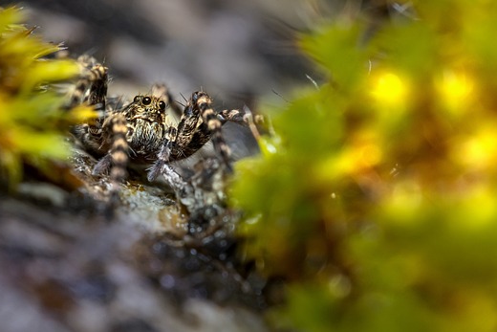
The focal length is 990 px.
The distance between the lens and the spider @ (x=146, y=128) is 62 mm.
